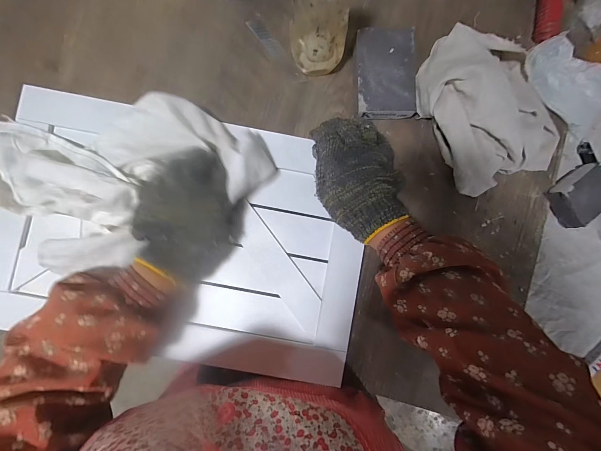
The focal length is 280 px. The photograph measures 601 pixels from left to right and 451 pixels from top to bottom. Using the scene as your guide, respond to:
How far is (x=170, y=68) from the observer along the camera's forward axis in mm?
348

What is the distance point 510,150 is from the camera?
1.042 feet

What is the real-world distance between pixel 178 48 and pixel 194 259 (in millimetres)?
265

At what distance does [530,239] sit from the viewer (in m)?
0.356

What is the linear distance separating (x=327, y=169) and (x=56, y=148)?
0.305 meters

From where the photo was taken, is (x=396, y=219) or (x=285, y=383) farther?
(x=285, y=383)

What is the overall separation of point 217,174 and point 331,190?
0.390 feet

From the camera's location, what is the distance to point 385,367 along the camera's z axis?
34.0 centimetres

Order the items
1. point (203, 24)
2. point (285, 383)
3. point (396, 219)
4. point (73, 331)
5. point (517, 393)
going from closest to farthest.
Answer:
point (517, 393), point (73, 331), point (396, 219), point (285, 383), point (203, 24)

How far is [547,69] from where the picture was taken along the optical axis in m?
0.371

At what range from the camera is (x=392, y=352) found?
339 millimetres

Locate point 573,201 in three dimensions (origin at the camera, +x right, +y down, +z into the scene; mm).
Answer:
(328, -29, 342)

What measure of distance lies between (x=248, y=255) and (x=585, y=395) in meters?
0.300

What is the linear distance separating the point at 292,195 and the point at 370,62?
180mm

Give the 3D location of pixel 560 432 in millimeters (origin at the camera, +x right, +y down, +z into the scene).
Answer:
(159, 126, 173)

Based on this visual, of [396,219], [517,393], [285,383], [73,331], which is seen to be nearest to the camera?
[517,393]

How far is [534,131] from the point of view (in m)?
0.316

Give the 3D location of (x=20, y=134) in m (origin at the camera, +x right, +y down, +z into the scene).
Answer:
(-0.309, -0.100, 0.314)

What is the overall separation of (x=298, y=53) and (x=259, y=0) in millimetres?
102

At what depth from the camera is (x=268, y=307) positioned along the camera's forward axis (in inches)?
12.84

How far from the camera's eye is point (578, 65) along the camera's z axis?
36.7cm

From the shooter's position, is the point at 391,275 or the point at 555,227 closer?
the point at 391,275

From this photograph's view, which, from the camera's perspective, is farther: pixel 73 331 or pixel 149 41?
pixel 149 41
